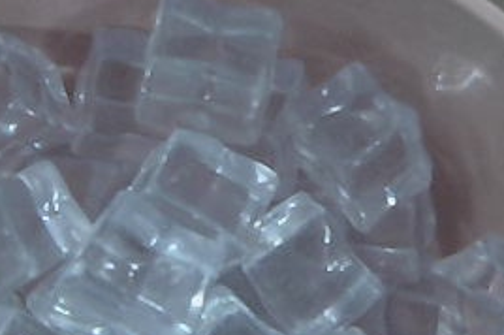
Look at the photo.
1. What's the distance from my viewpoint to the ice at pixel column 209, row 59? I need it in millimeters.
170 millimeters
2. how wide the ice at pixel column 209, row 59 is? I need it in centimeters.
2.4 centimeters
